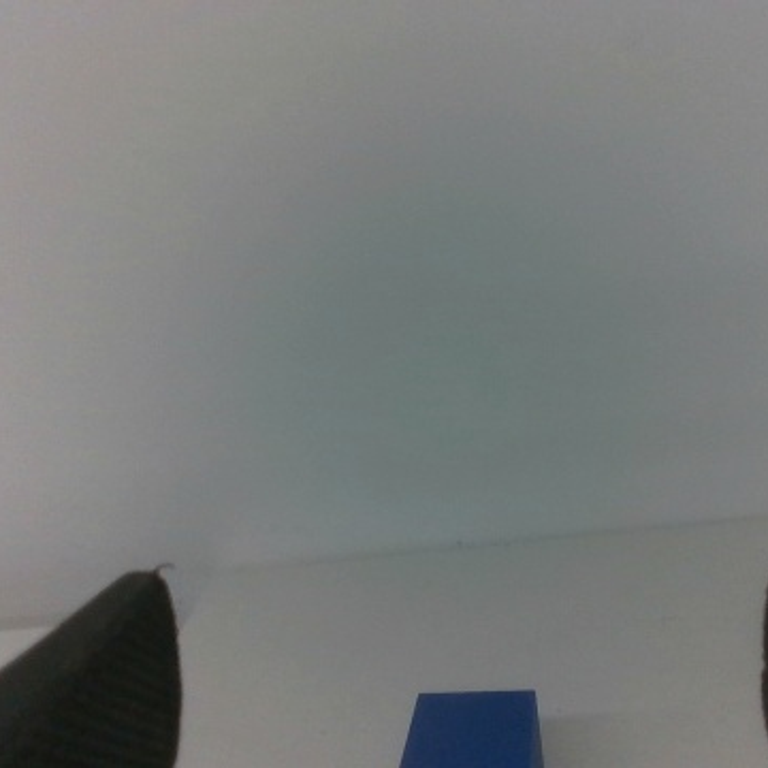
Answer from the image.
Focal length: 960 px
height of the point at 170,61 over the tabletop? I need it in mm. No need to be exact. It's 333 millimeters up.
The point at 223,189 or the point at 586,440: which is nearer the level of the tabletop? It's the point at 586,440.
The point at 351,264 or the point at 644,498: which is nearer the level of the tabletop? It's the point at 644,498.
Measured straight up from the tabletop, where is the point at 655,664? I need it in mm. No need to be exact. It's 0 millimeters up.
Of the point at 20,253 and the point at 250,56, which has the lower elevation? It's the point at 20,253.
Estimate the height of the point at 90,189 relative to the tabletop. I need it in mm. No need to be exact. It's 267 millimeters up.
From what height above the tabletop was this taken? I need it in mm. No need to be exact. It's 298 millimeters up.
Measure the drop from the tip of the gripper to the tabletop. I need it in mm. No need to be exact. The tips are 234 millimeters up.
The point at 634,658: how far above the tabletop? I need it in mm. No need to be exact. Its height is 0 millimeters.
